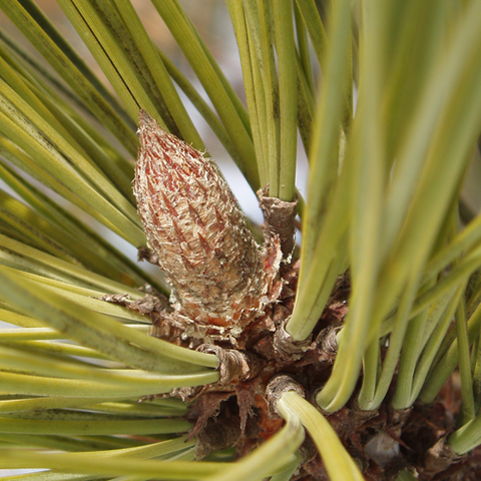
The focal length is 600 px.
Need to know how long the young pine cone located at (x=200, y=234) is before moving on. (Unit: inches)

0.9 in

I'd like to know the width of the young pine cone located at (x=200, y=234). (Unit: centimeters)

0.9 cm

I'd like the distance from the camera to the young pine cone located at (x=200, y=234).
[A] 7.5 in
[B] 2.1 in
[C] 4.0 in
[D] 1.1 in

[B]

